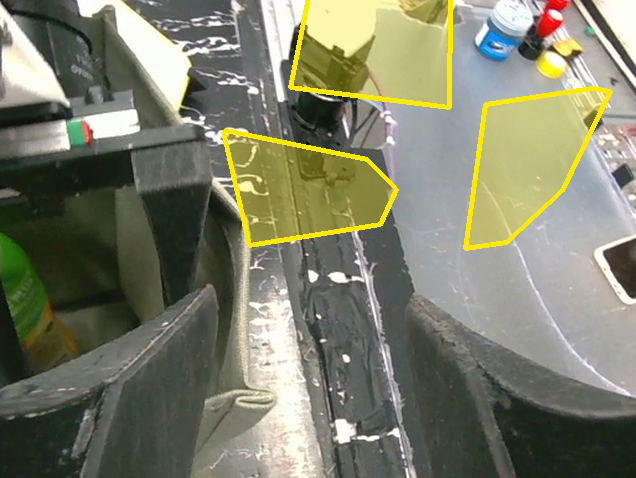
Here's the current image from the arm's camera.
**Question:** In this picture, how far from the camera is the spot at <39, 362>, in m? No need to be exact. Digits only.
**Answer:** 0.35

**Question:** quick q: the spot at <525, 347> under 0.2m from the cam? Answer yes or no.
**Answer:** no

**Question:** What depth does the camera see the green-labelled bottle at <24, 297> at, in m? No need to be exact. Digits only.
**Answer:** 0.29

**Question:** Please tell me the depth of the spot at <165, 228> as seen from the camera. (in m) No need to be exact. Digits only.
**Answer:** 0.16

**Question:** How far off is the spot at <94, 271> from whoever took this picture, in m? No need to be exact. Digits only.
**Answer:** 0.41

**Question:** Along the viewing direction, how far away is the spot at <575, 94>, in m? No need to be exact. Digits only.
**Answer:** 0.82

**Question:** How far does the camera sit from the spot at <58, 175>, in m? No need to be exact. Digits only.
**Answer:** 0.14

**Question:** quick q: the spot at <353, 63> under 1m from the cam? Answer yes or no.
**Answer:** yes

